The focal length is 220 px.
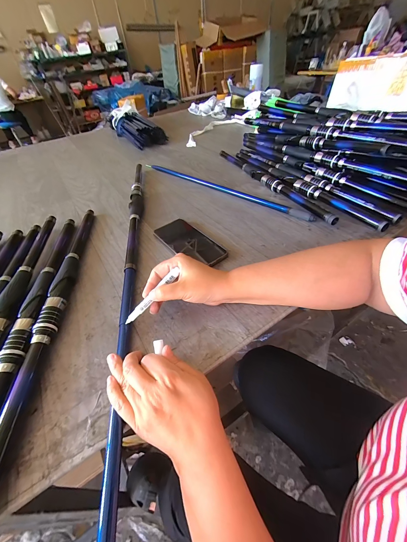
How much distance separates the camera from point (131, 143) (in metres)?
0.97

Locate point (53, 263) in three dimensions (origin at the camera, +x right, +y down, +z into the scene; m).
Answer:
(-0.289, -0.014, 0.430)

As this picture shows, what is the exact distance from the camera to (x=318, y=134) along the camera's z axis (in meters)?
0.56

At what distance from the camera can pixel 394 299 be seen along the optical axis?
0.893 ft

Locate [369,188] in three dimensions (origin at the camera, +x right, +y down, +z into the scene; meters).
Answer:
(0.368, -0.184, 0.494)

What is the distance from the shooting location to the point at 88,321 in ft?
1.10

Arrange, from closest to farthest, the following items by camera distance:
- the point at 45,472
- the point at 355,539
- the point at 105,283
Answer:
1. the point at 355,539
2. the point at 45,472
3. the point at 105,283

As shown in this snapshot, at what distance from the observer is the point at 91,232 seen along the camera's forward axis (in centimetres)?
50.8

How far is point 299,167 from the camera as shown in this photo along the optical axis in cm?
58.3

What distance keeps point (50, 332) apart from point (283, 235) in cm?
42.1

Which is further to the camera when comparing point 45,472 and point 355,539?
point 45,472

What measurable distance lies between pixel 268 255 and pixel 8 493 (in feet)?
1.40

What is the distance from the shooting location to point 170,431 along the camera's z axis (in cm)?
21.9

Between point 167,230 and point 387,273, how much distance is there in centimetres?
37.0

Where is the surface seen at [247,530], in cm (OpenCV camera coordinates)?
(3.8, 22.4, 19.2)

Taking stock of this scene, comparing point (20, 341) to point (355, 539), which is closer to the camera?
point (355, 539)

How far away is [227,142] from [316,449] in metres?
1.01

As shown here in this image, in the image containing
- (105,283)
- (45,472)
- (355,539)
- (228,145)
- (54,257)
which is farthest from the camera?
(228,145)

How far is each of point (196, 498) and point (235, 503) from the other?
1.38 inches

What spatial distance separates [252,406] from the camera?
44.8cm

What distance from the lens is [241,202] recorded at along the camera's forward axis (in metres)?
0.55

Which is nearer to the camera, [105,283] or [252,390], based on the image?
[105,283]

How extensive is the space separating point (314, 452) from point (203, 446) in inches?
11.02
